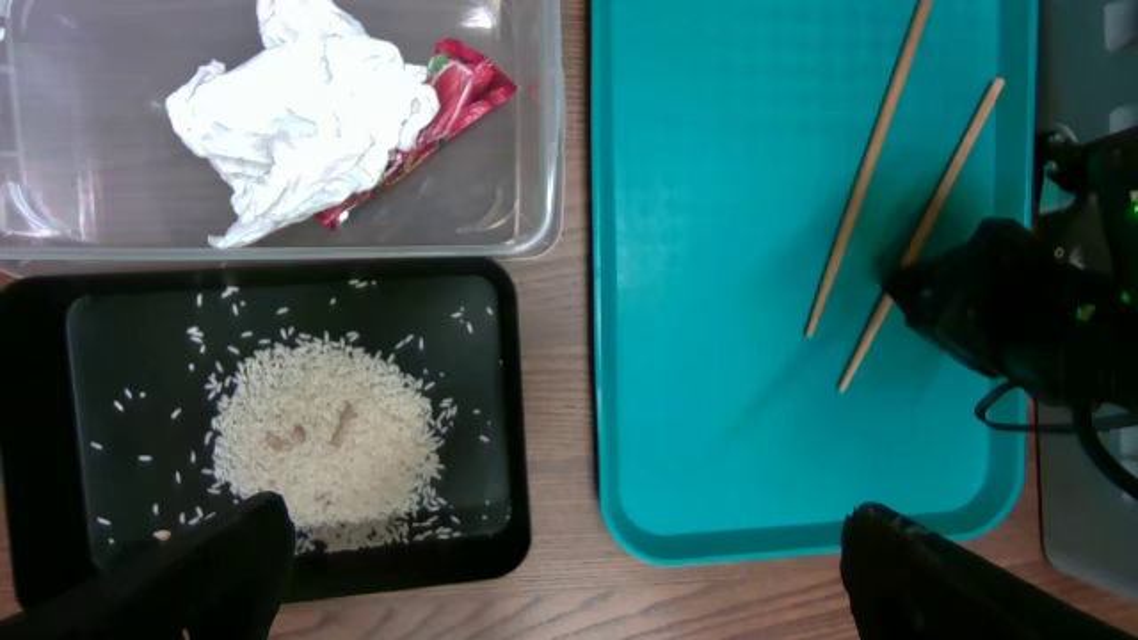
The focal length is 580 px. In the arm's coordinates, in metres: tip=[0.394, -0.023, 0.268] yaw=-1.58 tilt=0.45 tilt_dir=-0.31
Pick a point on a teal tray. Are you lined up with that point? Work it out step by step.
Teal tray: at (740, 82)
Spot straight below the gripper: (507, 362)
Error right in the picture: about 0.148 m
Error up in the picture: about 0.181 m
Picture right, in the arm's axes = (cos(yaw), sin(yaw)) = (cos(-1.58), sin(-1.58)) = (-0.009, -1.000)
Picture up, in the arm's axes = (-sin(yaw), cos(yaw)) = (1.000, -0.009)
Move = error right * picture right + error up * picture up = 0.148 * (-0.009, -1.000) + 0.181 * (1.000, -0.009) = (0.180, -0.150) m
New position = tip + move = (0.394, -0.023) + (0.180, -0.150) = (0.574, -0.173) m
Length of the move = sqrt(0.180^2 + (-0.150)^2) = 0.234 m
Lined up (within 0.02 m)? 0.234 >= 0.02, so no
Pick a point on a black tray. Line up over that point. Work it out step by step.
Black tray: at (93, 328)
Spot straight below the gripper: (507, 362)
Error right in the picture: about -0.239 m
Error up in the picture: about 0.020 m
Picture right, in the arm's axes = (cos(yaw), sin(yaw)) = (cos(-1.58), sin(-1.58)) = (-0.009, -1.000)
Picture up, in the arm's axes = (-sin(yaw), cos(yaw)) = (1.000, -0.009)
Move = error right * picture right + error up * picture up = -0.239 * (-0.009, -1.000) + 0.020 * (1.000, -0.009) = (0.022, 0.239) m
New position = tip + move = (0.394, -0.023) + (0.022, 0.239) = (0.416, 0.216) m
Length of the move = sqrt(0.022^2 + 0.239^2) = 0.240 m
Lined up already (within 0.02 m)? 0.240 >= 0.02, so no
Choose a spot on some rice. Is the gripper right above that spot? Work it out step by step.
Rice: at (329, 441)
Spot straight below the gripper: (507, 362)
Error right in the picture: about -0.108 m
Error up in the picture: about -0.049 m
Picture right, in the arm's axes = (cos(yaw), sin(yaw)) = (cos(-1.58), sin(-1.58)) = (-0.009, -1.000)
Picture up, in the arm's axes = (-sin(yaw), cos(yaw)) = (1.000, -0.009)
Move = error right * picture right + error up * picture up = -0.108 * (-0.009, -1.000) + (-0.049) * (1.000, -0.009) = (-0.048, 0.108) m
New position = tip + move = (0.394, -0.023) + (-0.048, 0.108) = (0.346, 0.085) m
Length of the move = sqrt((-0.048)^2 + 0.108^2) = 0.118 m
Lined up (within 0.02 m)? 0.118 >= 0.02, so no
